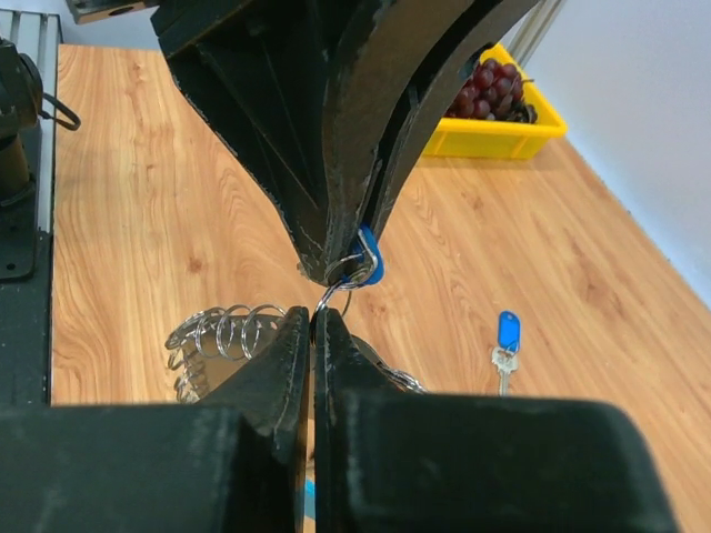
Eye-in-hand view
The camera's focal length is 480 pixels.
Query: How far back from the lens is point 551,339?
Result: 50.1cm
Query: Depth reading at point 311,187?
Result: 12.2cm
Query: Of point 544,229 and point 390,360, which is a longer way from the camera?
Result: point 544,229
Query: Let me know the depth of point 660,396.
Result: 50.1cm
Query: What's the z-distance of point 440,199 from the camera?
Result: 58.3cm
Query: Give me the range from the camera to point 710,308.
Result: 63.5cm
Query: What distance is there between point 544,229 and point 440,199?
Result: 13.9cm
